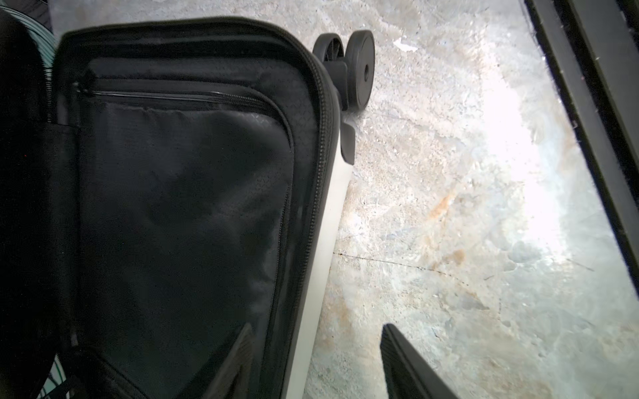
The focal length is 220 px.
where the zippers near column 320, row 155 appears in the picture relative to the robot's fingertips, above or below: Above.
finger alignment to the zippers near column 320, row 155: Right 0.00 meters, up 0.06 meters.
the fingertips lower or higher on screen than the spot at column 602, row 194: Lower.
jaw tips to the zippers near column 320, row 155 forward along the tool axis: 0.04 meters.
